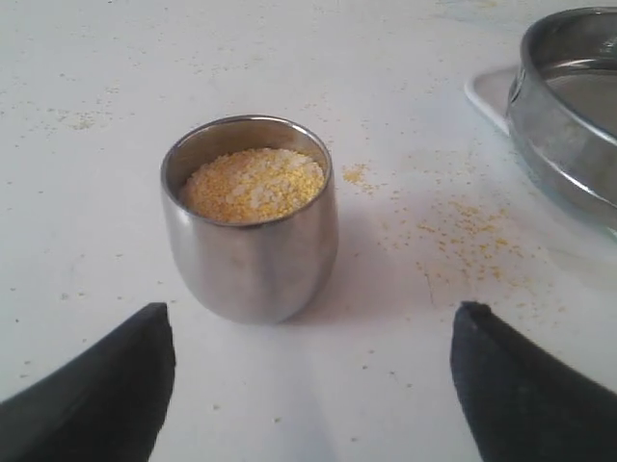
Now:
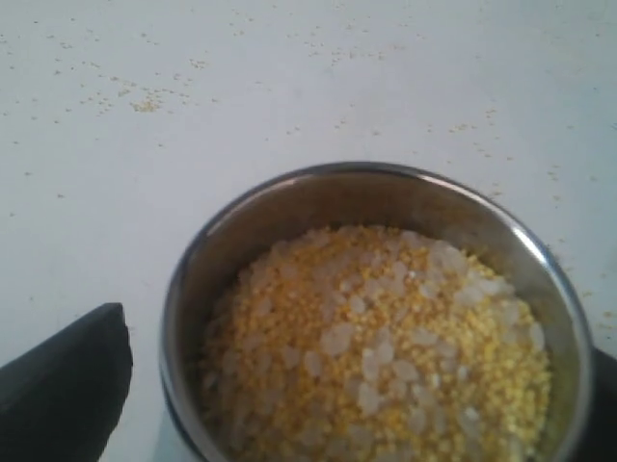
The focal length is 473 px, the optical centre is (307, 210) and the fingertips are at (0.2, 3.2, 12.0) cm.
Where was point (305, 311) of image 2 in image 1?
[222, 185]
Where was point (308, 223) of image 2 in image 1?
[216, 154]
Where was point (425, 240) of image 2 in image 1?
[274, 150]
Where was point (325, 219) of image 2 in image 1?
[224, 151]
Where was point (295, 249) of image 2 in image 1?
[212, 165]
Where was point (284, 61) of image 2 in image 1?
[177, 79]
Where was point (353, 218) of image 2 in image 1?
[238, 148]
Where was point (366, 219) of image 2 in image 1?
[245, 147]
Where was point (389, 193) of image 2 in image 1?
[253, 130]
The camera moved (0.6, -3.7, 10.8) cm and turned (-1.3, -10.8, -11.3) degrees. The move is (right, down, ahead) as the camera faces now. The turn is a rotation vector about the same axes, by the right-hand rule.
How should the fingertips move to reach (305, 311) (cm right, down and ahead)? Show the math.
Match in image 1: (222, 185)
Lens distortion: small
Corrected for the turn = (222, 185) rotated by (1.3, 10.8, 11.3) degrees = (319, 167)
Disparity in y = 167 - 311 = -144 px
Pixels from centre = 167 - 210 = -43 px
Depth = (focal length · move down - pixels from centre · move ahead) / disparity = (473 · (-3.7) - (-43) · 10.8) / (-144) = (-1750.1 - (-464.4)) / (-144) = -1285.7 / (-144) = 8.9 cm
Right of the camera = (x - centre x) · depth / focal length = (305 - 307) · 8.9 / 473 = 0.0 cm
Down from the camera = (y - centre y) · depth / focal length = (311 - 210) · 8.9 / 473 = 1.9 cm
From the fingertips = (right, down, depth) - fingertips = (0.0, 1.9, 8.9) - (0.2, 3.2, 12.0) = (-0.2, -1.3, -3.1) cm
Between the fingers? no
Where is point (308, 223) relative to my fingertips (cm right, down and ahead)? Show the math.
Match in image 1: (216, 154)
Lens distortion: small
Corrected for the turn = (216, 154) rotated by (1.3, 10.8, 11.3) degrees = (319, 136)
Disparity in y = 136 - 223 = -87 px
Pixels from centre = 136 - 210 = -74 px
Depth = (focal length · move down - pixels from centre · move ahead) / disparity = (473 · (-3.7) - (-74) · 10.8) / (-87) = (-1750.1 - (-799.2)) / (-87) = -950.9 / (-87) = 10.9 cm
Right of the camera = (x - centre x) · depth / focal length = (308 - 307) · 10.9 / 473 = 0.0 cm
Down from the camera = (y - centre y) · depth / focal length = (223 - 210) · 10.9 / 473 = 0.3 cm
From the fingertips = (right, down, depth) - fingertips = (0.0, 0.3, 10.9) - (0.2, 3.2, 12.0) = (-0.2, -2.9, -1.1) cm
Between the fingers? no
